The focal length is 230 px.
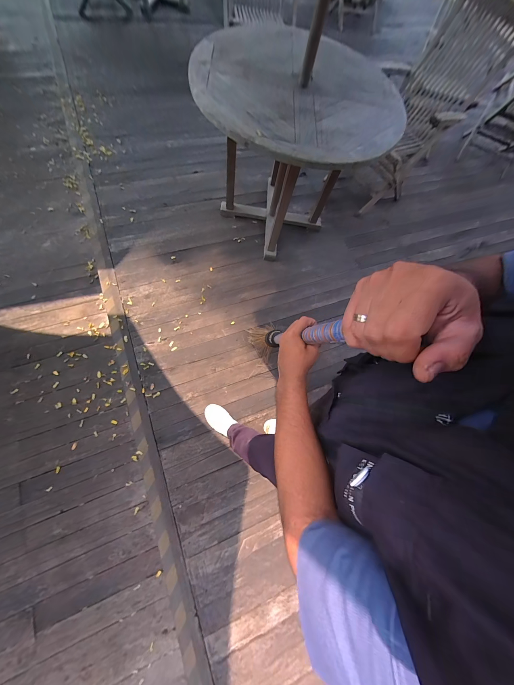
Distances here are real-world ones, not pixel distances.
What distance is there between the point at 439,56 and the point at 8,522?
10.602 ft

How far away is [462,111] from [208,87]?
4.643 feet

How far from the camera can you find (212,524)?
1.088m

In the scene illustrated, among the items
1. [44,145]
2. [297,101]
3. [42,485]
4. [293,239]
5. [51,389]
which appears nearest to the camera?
[297,101]

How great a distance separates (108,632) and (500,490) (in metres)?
1.616

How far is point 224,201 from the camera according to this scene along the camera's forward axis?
64.22 inches

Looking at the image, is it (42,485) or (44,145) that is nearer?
(42,485)

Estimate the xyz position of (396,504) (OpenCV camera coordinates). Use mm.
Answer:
(108, 126, 182)

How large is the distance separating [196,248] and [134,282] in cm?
45.4

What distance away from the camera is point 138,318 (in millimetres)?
1340

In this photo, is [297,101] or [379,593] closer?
[379,593]

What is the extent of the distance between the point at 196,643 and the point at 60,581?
643 mm

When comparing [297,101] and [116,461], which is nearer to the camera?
[297,101]

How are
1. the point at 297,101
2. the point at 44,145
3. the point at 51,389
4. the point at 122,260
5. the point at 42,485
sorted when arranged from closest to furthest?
the point at 297,101, the point at 42,485, the point at 51,389, the point at 122,260, the point at 44,145

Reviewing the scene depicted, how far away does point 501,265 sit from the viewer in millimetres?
295

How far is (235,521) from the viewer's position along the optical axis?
3.619ft

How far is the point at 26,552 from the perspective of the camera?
1.036 meters

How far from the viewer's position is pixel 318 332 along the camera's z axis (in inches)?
14.79

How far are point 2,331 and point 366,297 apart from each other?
1.889 meters

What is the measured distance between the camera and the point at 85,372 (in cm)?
131.2

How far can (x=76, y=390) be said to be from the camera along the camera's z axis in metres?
1.280

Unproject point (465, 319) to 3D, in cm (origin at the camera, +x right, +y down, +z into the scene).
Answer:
(15.5, -1.7, 17.4)

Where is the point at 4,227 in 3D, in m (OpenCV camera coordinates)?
(-1.640, -0.748, 1.520)
